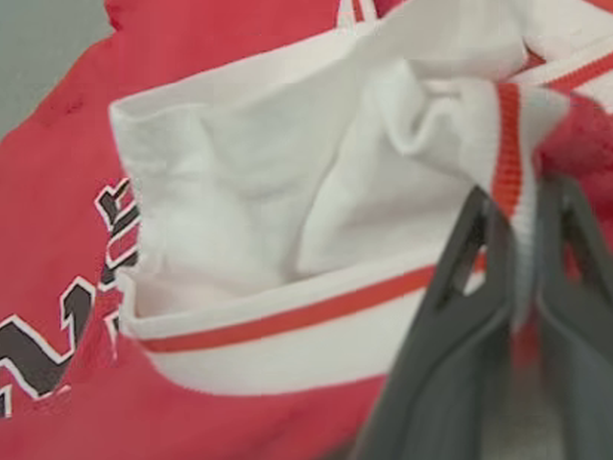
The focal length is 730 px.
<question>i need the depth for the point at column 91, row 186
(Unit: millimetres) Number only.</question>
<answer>323</answer>
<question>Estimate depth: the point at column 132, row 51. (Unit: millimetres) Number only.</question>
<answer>323</answer>
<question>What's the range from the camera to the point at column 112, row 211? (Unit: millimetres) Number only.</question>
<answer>299</answer>
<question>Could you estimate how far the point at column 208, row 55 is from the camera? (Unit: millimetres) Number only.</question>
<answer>274</answer>
